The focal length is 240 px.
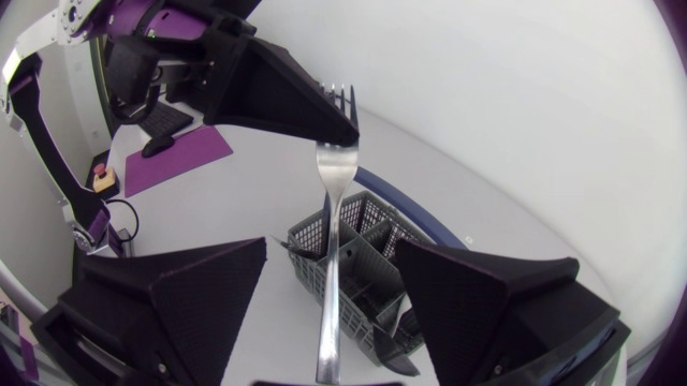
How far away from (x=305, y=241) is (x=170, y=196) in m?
0.391

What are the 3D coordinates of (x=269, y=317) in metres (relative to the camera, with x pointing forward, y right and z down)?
(0.323, -0.098, 0.211)

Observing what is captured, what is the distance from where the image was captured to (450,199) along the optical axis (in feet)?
1.862

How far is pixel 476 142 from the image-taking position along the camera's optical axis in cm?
64.8

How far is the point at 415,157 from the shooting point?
0.711m

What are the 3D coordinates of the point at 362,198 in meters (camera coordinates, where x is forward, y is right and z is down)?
(0.397, 0.046, 0.030)

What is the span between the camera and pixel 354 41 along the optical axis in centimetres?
86.8

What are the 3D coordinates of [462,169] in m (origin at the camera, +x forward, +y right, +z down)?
(0.681, 0.396, -0.033)

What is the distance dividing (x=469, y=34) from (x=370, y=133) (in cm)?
46.2

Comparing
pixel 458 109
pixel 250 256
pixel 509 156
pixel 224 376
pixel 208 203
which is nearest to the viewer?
pixel 250 256

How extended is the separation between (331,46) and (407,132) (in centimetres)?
52.8

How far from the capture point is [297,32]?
112.4 centimetres

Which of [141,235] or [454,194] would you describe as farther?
[454,194]

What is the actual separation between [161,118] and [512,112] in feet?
3.999

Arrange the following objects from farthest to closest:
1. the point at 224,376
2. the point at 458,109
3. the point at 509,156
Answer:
the point at 458,109, the point at 509,156, the point at 224,376

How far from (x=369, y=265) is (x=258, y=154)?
0.464 metres

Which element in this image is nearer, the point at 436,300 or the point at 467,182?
the point at 436,300

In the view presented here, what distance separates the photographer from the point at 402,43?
0.713m

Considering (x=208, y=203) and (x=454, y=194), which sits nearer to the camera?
(x=208, y=203)

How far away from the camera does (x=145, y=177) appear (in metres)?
0.540

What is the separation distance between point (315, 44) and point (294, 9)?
28.2 centimetres

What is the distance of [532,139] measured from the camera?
49.3cm

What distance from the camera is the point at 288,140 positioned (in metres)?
0.725
